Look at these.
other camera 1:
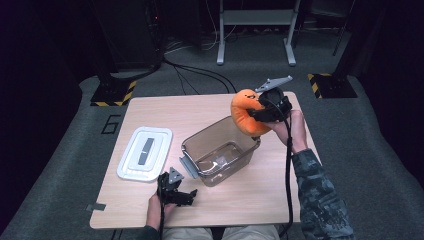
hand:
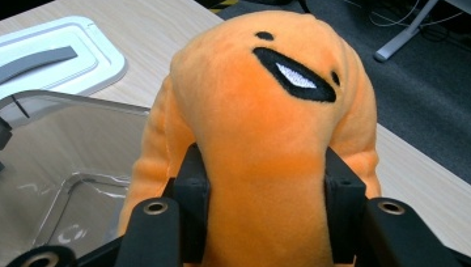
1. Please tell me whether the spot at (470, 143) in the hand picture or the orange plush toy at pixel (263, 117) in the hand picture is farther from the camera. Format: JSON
{"estimate": "spot at (470, 143) in the hand picture"}
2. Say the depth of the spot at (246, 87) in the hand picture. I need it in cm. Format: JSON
{"estimate_cm": 7}
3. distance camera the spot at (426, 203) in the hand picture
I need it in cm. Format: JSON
{"estimate_cm": 40}
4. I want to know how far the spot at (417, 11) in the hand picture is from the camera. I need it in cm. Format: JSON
{"estimate_cm": 180}
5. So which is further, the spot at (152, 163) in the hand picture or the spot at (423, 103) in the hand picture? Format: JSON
{"estimate": "spot at (423, 103) in the hand picture"}
